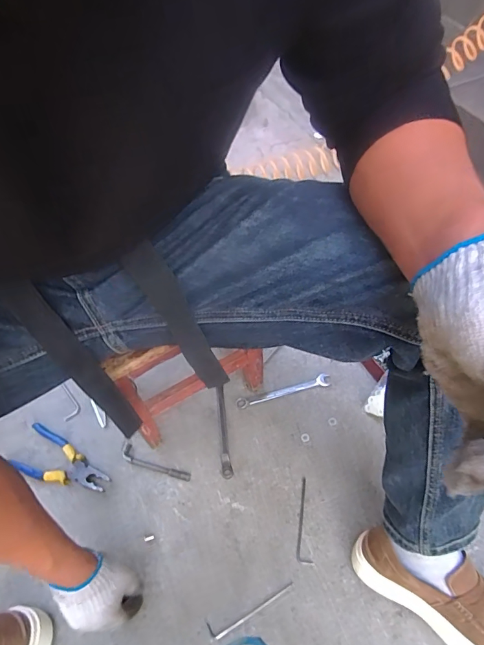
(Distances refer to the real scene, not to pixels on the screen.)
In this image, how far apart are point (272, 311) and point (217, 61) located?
18.6 cm

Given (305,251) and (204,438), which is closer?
(305,251)

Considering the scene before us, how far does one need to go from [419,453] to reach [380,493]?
0.291 m

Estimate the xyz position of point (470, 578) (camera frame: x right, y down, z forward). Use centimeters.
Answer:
(30.2, 33.9, 48.0)

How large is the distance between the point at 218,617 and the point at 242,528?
0.440ft

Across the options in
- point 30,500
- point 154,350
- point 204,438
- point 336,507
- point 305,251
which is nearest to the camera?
point 305,251

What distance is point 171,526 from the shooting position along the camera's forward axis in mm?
664

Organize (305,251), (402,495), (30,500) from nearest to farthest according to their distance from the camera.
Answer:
(305,251), (30,500), (402,495)

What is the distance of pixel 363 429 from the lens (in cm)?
73.5

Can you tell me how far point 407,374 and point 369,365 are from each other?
1.470 ft

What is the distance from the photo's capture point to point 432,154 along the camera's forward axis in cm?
30.2

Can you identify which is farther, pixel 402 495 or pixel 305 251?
pixel 402 495

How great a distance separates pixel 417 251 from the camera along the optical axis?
10.44 inches

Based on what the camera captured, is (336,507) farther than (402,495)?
Yes

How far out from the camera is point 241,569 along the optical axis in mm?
610

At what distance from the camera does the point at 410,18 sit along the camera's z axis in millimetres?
323

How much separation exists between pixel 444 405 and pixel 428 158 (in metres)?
0.214

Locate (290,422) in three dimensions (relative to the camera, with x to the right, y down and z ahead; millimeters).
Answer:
(92, 189, 759)

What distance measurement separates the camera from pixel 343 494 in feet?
2.173

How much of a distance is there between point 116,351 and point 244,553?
0.394 metres

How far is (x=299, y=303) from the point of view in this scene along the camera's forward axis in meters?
0.376

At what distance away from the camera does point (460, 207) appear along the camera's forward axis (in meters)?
0.257

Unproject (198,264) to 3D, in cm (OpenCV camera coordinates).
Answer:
(-4.0, -5.1, 42.4)
